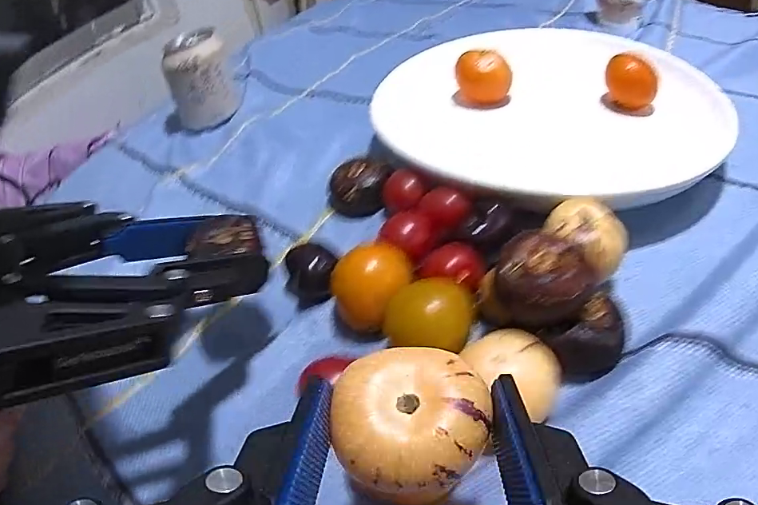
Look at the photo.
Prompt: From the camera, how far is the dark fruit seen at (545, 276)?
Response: 0.184m.

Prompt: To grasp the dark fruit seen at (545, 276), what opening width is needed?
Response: 0.038m.

